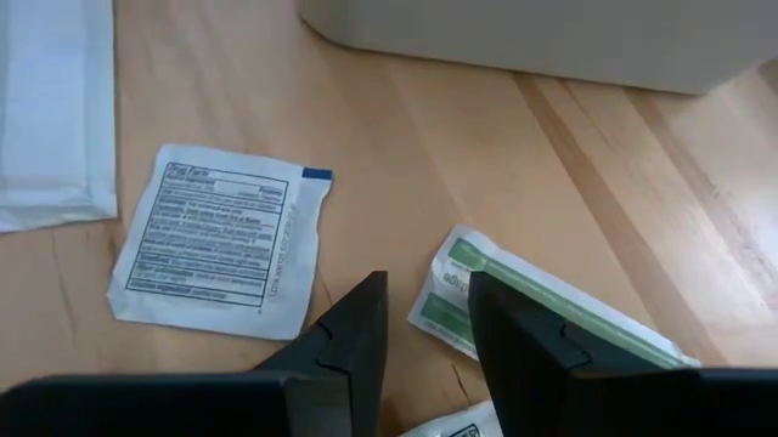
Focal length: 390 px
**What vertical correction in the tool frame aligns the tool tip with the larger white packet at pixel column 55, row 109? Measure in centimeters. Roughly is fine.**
up: 5

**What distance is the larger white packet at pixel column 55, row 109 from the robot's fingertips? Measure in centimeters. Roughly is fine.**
11

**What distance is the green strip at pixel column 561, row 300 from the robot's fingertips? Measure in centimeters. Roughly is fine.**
4

